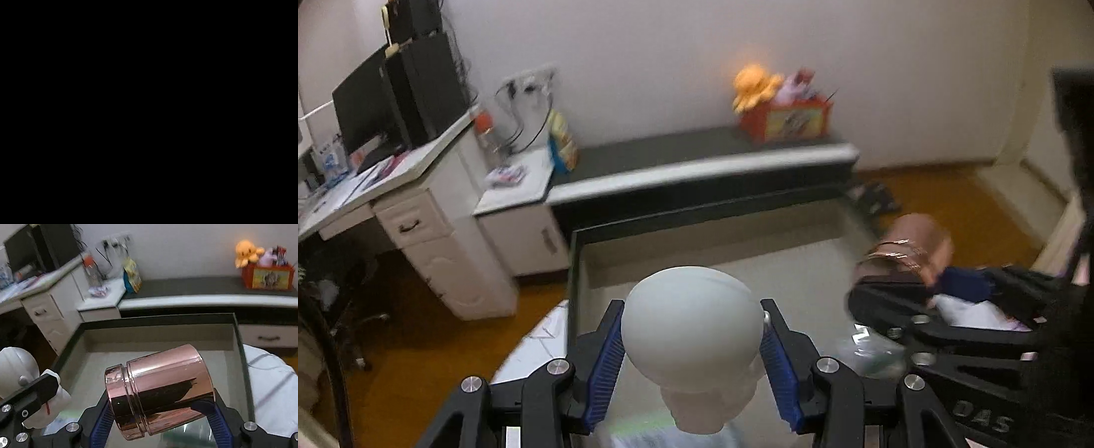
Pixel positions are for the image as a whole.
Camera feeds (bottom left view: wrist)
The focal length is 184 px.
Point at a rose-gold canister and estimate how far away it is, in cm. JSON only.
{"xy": [160, 395], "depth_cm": 7.8}
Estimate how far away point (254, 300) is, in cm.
87.4
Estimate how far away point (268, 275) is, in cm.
86.3
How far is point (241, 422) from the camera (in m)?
0.07
